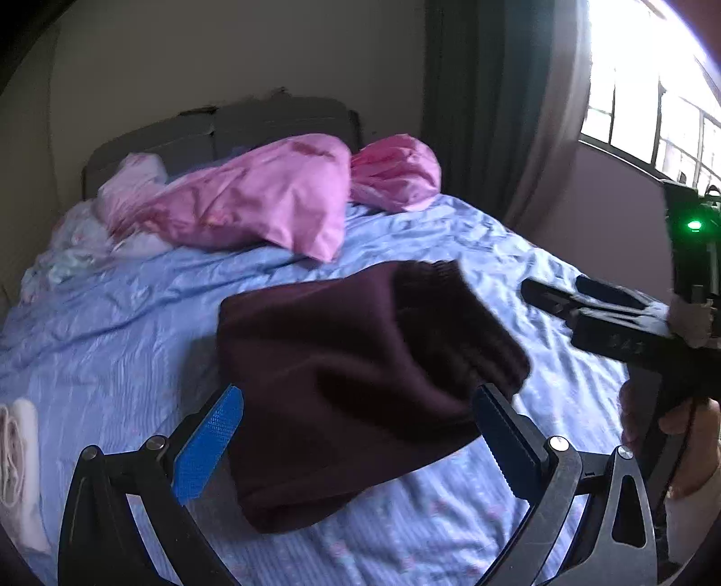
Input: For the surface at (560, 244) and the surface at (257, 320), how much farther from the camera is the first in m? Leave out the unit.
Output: 0.921
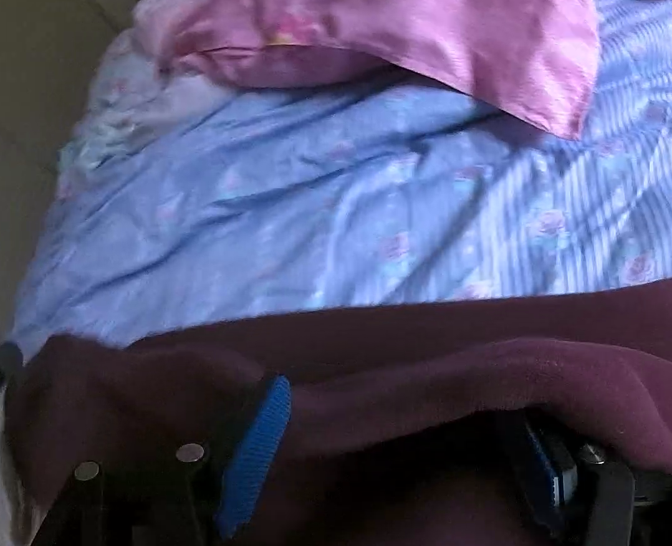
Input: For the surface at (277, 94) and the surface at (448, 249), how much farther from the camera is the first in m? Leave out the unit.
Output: 0.132
